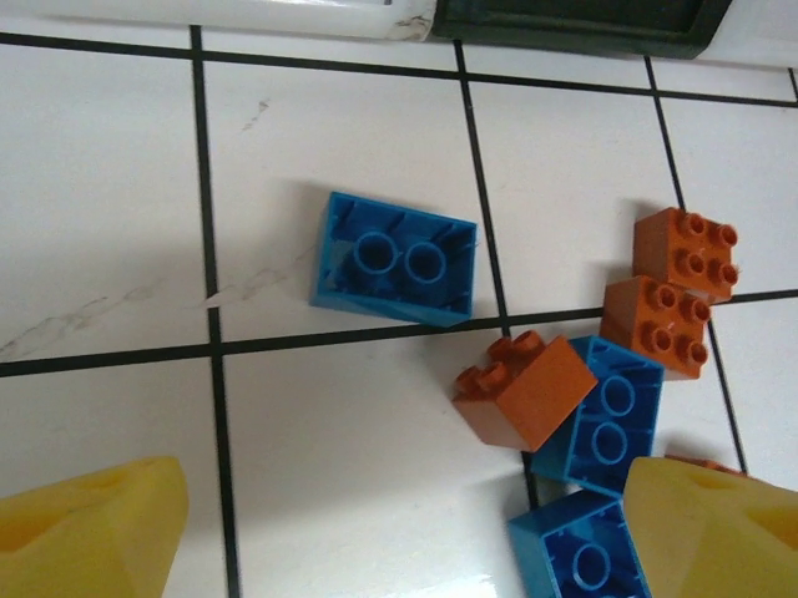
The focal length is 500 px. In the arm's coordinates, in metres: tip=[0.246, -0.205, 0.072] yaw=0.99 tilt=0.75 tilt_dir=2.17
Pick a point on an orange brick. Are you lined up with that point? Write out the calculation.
Orange brick: at (514, 401)
Spot straight below the gripper: (332, 455)
Offset right in the picture ≈ 0.046 m
Offset up in the picture ≈ 0.016 m
Picture right, in the arm's axes = (cos(yaw), sin(yaw)) = (cos(0.99), sin(0.99)) = (0.549, 0.836)
Picture up, in the arm's axes = (-sin(yaw), cos(yaw)) = (-0.836, 0.549)
Move = offset right × picture right + offset up × picture up = 0.046 × (0.549, 0.836) + 0.016 × (-0.836, 0.549) = (0.012, 0.047) m
Target = tip + move = (0.246, -0.205) + (0.012, 0.047) = (0.258, -0.158) m
Distance to move = √(0.012² + 0.047²) = 0.049 m
Lined up (within 0.02 m)? 0.049 ≥ 0.02, so no
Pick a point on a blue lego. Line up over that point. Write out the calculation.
Blue lego: at (394, 262)
Spot straight below the gripper: (332, 455)
Offset right in the picture ≈ 0.013 m
Offset up in the picture ≈ 0.057 m
Picture right, in the arm's axes = (cos(yaw), sin(yaw)) = (cos(0.99), sin(0.99)) = (0.549, 0.836)
Picture up, in the arm's axes = (-sin(yaw), cos(yaw)) = (-0.836, 0.549)
Move = offset right × picture right + offset up × picture up = 0.013 × (0.549, 0.836) + 0.057 × (-0.836, 0.549) = (-0.041, 0.042) m
Target = tip + move = (0.246, -0.205) + (-0.041, 0.042) = (0.205, -0.163) m
Distance to move = √((-0.041)² + 0.042²) = 0.059 m
Lined up already (within 0.02 m)? 0.059 ≥ 0.02, so no
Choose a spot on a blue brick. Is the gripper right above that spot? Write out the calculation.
Blue brick: at (571, 545)
Spot straight below the gripper: (332, 455)
Offset right in the picture ≈ 0.072 m
Offset up in the picture ≈ -0.028 m
Picture right, in the arm's axes = (cos(yaw), sin(yaw)) = (cos(0.99), sin(0.99)) = (0.549, 0.836)
Picture up, in the arm's axes = (-sin(yaw), cos(yaw)) = (-0.836, 0.549)
Move = offset right × picture right + offset up × picture up = 0.072 × (0.549, 0.836) + (-0.028) × (-0.836, 0.549) = (0.063, 0.045) m
Target = tip + move = (0.246, -0.205) + (0.063, 0.045) = (0.309, -0.160) m
Distance to move = √(0.063² + 0.045²) = 0.077 m
Lined up (within 0.02 m)? 0.077 ≥ 0.02, so no
